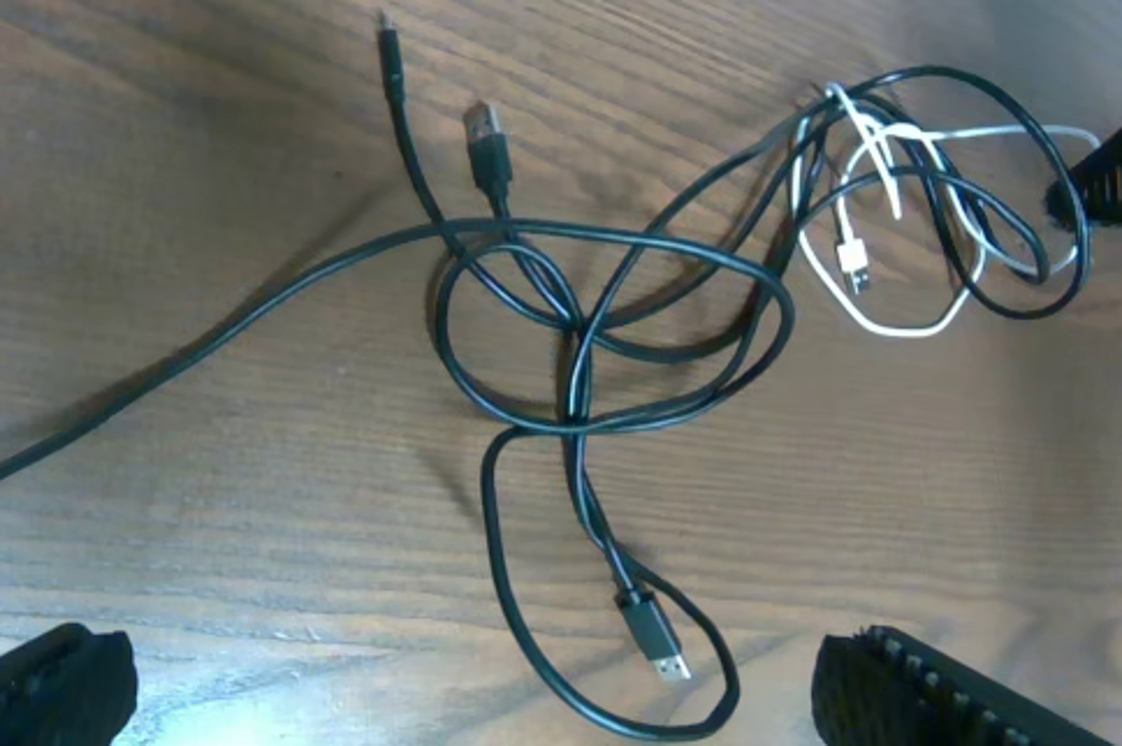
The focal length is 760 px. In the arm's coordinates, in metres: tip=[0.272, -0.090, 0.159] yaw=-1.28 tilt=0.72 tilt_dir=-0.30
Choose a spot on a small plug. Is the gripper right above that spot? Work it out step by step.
Small plug: at (652, 633)
Going straight down, the gripper lands at: (247, 564)
Gap right in the image ≈ 0.160 m
Gap up in the image ≈ -0.030 m
Image right, in the arm's axes = (cos(yaw), sin(yaw)) = (cos(-1.28), sin(-1.28)) = (0.287, -0.958)
Image up, in the arm's axes = (-sin(yaw), cos(yaw)) = (0.958, 0.287)
Move = gap right × image right + gap up × image up = 0.160 × (0.287, -0.958) + (-0.030) × (0.958, 0.287) = (0.017, -0.162) m
New position = tip + move = (0.272, -0.090) + (0.017, -0.162) = (0.289, -0.252) m
Distance to move = √(0.017² + (-0.162)²) = 0.163 m
Lined up (within 0.02 m)? 0.163 ≥ 0.02, so no
